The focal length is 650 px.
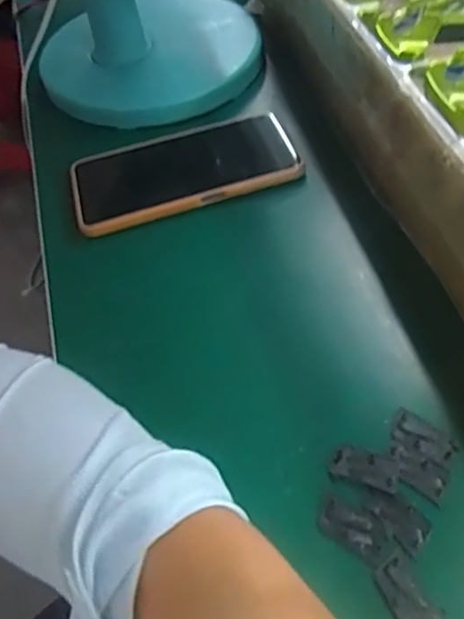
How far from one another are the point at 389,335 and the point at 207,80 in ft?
0.887

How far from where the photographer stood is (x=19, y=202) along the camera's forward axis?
161.0 centimetres

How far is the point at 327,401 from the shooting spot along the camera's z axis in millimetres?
365

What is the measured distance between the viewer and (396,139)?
1.231ft

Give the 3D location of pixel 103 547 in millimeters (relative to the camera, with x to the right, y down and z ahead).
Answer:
(-44, 82, 259)

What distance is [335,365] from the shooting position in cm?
37.8

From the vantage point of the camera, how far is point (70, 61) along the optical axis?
1.795ft

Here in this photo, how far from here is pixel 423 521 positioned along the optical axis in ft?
1.049

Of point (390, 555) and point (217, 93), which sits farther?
point (217, 93)

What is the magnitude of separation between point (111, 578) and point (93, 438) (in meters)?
0.057

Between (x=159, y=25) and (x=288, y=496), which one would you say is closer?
(x=288, y=496)

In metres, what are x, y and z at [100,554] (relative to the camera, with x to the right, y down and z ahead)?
(-0.046, 0.085, 0.259)

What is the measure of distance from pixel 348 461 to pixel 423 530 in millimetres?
46

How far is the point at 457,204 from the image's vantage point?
329mm

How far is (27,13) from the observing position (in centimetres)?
66.0

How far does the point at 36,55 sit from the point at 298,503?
42.5 centimetres

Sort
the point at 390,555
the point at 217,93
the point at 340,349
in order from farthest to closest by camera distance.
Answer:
1. the point at 217,93
2. the point at 340,349
3. the point at 390,555

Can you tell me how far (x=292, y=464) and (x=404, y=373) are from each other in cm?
7.9

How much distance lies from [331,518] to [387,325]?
0.373ft

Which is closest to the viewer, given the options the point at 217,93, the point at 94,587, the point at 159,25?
the point at 94,587

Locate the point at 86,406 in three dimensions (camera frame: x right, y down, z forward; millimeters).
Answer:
(-63, 41, 310)

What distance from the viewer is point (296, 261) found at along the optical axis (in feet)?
1.403

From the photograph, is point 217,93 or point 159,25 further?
point 159,25
